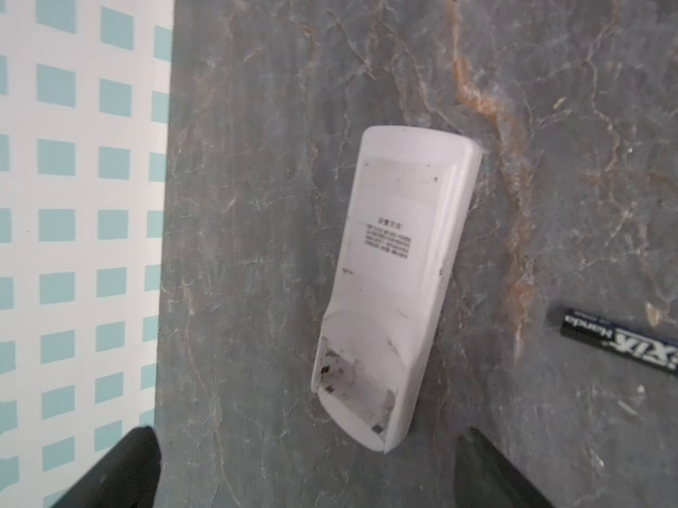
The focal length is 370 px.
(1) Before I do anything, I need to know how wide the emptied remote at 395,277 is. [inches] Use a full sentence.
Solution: Edge to edge, the emptied remote at 395,277 spans 2.3 in.
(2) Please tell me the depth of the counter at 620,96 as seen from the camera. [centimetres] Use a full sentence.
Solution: The estimated depth of the counter at 620,96 from the camera is 12.2 cm.
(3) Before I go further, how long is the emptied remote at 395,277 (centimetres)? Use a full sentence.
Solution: The true length of the emptied remote at 395,277, not its pixel size, is 14.9 cm.
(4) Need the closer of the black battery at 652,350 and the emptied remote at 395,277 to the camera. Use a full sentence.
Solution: Weighing the black battery at 652,350 against the emptied remote at 395,277 for camera distance, the nearer is the black battery.
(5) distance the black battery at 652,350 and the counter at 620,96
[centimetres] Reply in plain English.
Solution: Straight-line distance, the black battery at 652,350 to the counter at 620,96: 7.8 cm.
